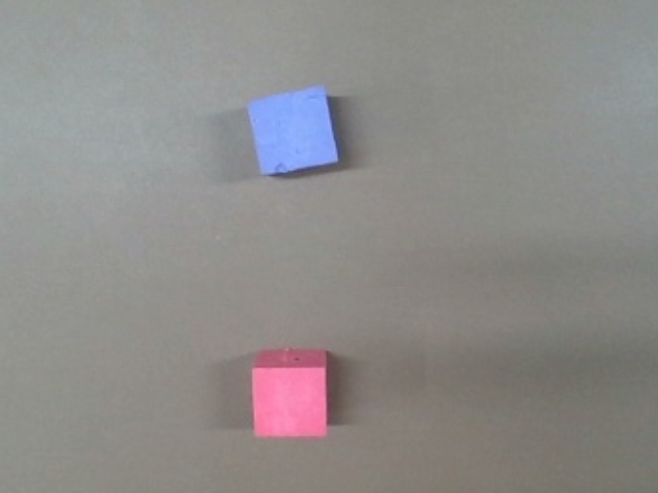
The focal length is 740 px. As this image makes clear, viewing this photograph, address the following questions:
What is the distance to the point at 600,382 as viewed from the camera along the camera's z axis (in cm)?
65.6

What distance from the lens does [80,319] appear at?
0.649 meters

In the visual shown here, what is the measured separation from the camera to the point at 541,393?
656mm

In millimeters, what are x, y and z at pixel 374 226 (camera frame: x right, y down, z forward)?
(39, -16, 643)

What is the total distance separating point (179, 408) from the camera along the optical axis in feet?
2.155

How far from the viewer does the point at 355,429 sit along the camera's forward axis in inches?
25.95

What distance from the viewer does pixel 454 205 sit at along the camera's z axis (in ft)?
2.104

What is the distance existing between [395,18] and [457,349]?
290mm

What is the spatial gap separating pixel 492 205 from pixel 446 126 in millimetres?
79

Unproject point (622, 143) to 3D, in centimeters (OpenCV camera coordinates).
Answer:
(25.0, -8.7, 63.7)

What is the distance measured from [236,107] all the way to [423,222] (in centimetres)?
18.9

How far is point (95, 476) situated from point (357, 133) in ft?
1.287

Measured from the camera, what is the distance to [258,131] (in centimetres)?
57.5

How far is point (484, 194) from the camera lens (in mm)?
641

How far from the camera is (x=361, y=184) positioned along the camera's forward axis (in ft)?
2.098

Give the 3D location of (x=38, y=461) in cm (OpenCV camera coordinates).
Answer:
(-26.9, 20.0, 66.1)

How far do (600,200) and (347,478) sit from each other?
0.333m

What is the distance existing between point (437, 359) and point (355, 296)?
0.092 metres
